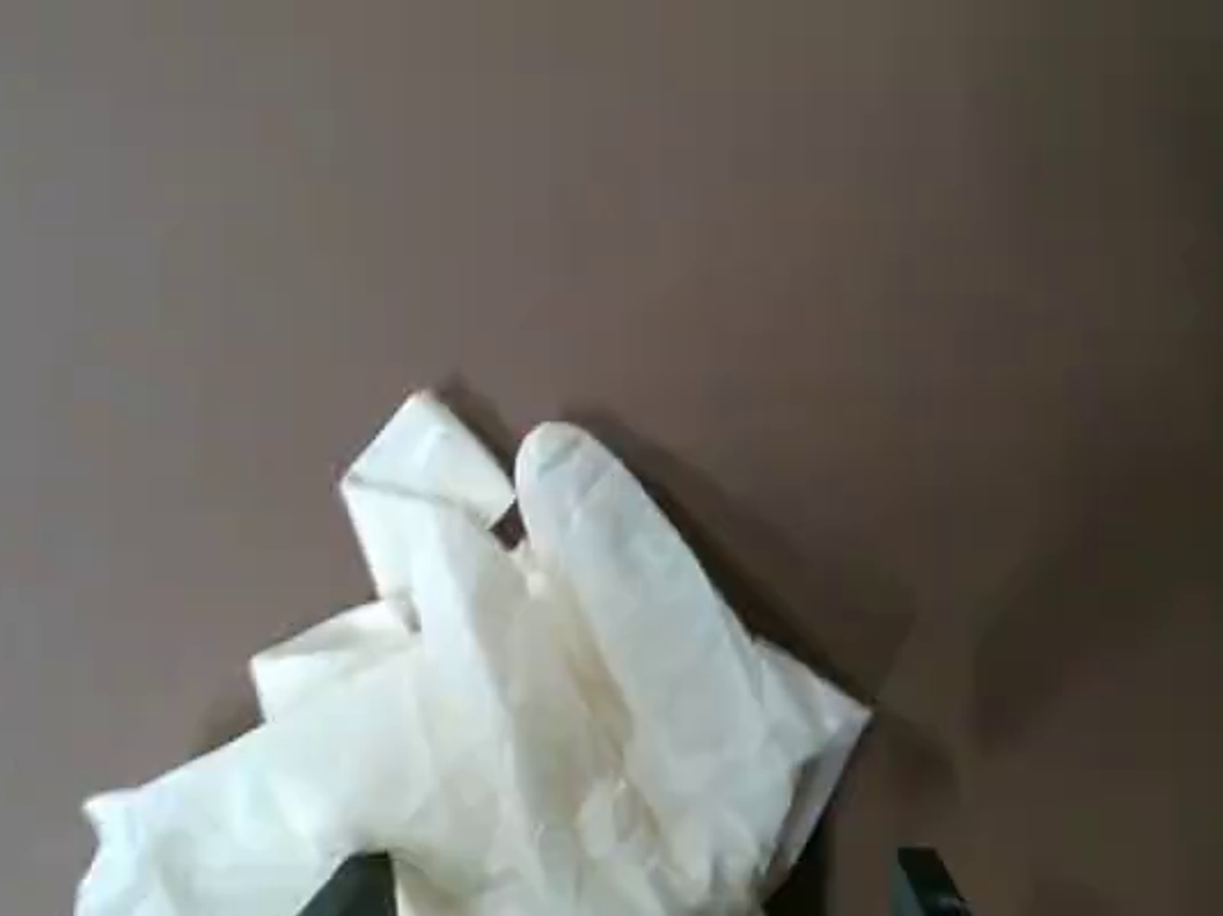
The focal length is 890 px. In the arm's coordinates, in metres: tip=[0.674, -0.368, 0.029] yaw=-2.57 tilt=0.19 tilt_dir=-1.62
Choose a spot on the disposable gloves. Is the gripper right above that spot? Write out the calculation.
Disposable gloves: at (582, 759)
Going straight down, the gripper lands at: (650, 864)
Gap right in the image ≈ -0.012 m
Gap up in the image ≈ 0.018 m
Image right, in the arm's axes = (cos(yaw), sin(yaw)) = (cos(-2.57), sin(-2.57)) = (-0.841, -0.541)
Image up, in the arm's axes = (-sin(yaw), cos(yaw)) = (0.541, -0.841)
Move = gap right · image right + gap up · image up = -0.012 · (-0.841, -0.541) + 0.018 · (0.541, -0.841) = (0.020, -0.009) m
Target = tip + move = (0.674, -0.368) + (0.020, -0.009) = (0.694, -0.377) m
Length of the move = √(0.020² + (-0.009)²) = 0.022 m
Lined up (within 0.02 m)? 0.022 ≥ 0.02, so no
